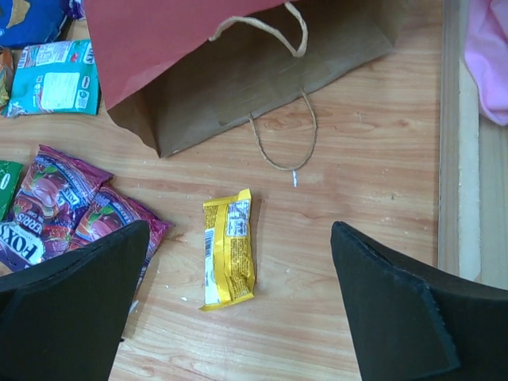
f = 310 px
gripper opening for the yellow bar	5 centimetres
